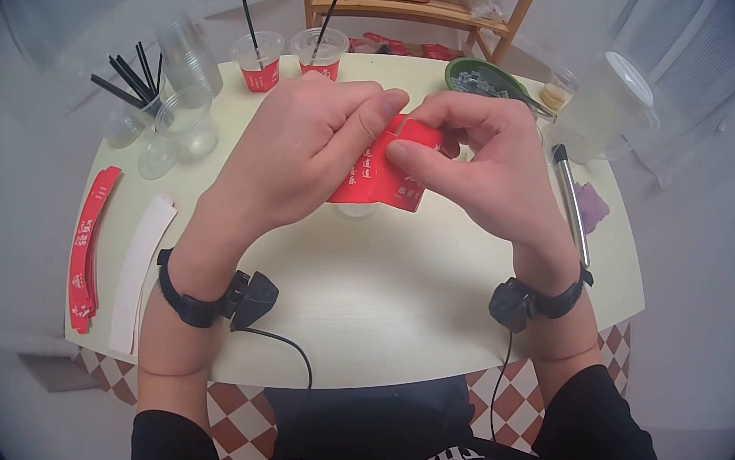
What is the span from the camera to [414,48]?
0.969 m

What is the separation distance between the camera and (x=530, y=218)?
157mm

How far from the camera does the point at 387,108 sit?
149mm

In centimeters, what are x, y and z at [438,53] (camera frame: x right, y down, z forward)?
(28.9, -71.7, 96.0)

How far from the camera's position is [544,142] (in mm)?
451

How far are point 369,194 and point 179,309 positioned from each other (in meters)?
0.187

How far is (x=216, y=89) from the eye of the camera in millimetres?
446

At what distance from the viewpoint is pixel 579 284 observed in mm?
203

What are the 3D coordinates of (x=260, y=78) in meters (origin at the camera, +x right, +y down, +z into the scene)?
(-0.185, -0.260, 0.414)

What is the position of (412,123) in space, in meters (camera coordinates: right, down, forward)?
(0.028, -0.065, 0.163)

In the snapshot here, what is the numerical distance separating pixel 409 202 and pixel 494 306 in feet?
0.402

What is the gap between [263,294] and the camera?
229 mm

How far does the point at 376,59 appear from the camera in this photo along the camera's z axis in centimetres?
49.9

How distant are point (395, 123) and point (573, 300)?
22.2 centimetres

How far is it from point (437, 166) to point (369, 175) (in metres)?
0.046

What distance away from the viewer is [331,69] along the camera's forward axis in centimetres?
42.3

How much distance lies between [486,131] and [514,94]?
420mm
